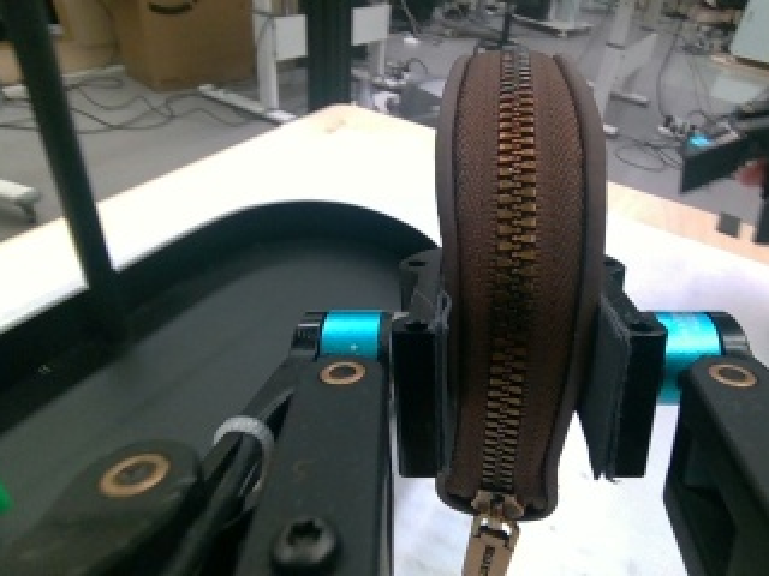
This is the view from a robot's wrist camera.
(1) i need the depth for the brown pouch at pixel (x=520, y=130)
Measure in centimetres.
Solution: 8.3
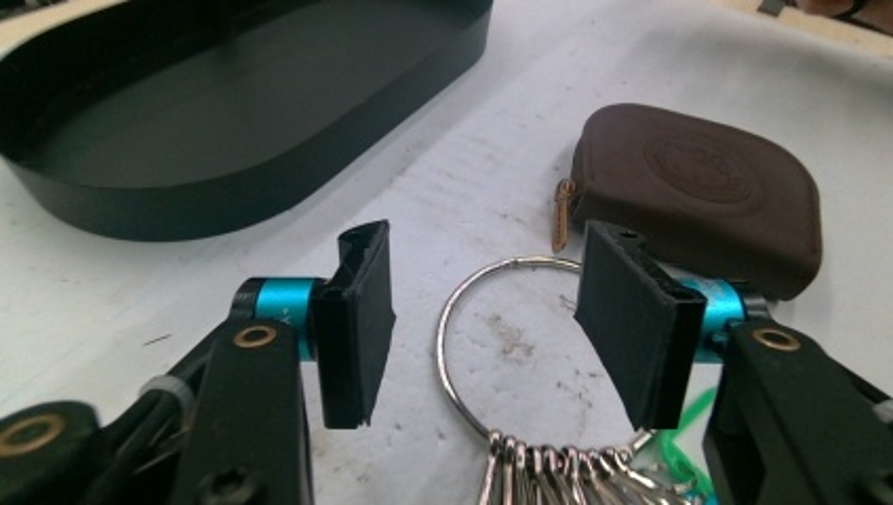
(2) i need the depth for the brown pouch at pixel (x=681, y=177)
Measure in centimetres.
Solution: 19.7
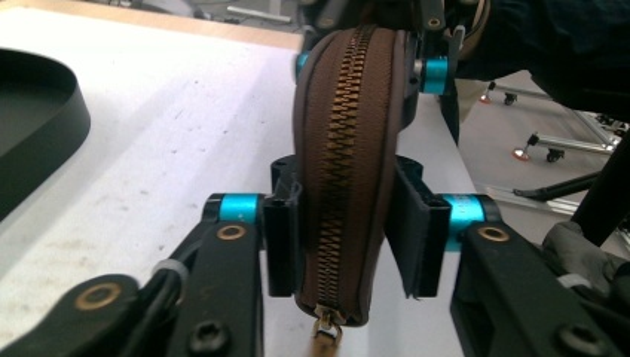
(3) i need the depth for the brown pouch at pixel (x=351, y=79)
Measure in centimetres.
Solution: 8.3
